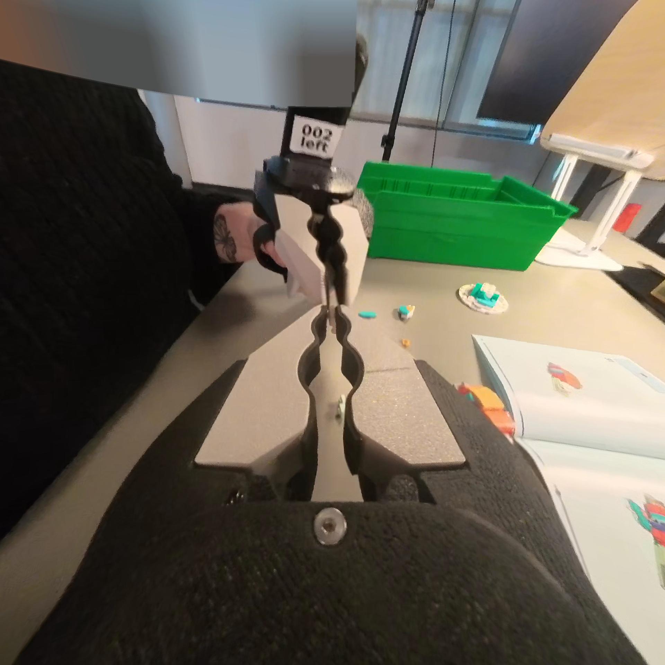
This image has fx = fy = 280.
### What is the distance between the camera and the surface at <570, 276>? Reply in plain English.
The camera is separated from the surface at <570, 276> by 46.2 cm.

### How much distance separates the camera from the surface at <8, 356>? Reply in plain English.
From where the picture was taken, the surface at <8, 356> is about 14.1 cm away.

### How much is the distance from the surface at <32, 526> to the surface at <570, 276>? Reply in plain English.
The Euclidean distance from the surface at <32, 526> to the surface at <570, 276> measures 67.1 cm.

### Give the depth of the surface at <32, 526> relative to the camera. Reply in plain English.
The surface at <32, 526> appears at a camera distance of 15.5 cm.

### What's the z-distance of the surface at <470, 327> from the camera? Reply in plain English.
From the viewpoint of this photo, the surface at <470, 327> is 33.1 cm away.

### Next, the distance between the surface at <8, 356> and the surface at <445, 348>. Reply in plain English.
The Euclidean distance from the surface at <8, 356> to the surface at <445, 348> measures 32.6 cm.

